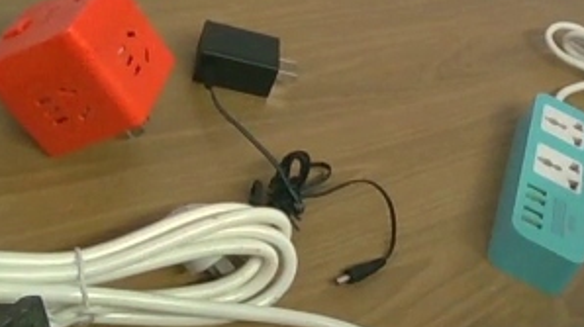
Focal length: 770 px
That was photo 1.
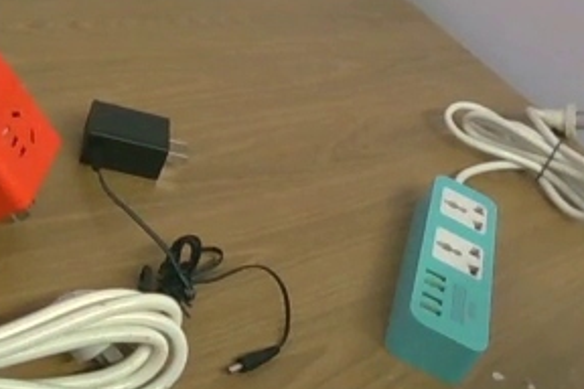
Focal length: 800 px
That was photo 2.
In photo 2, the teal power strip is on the right.
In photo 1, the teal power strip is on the right.
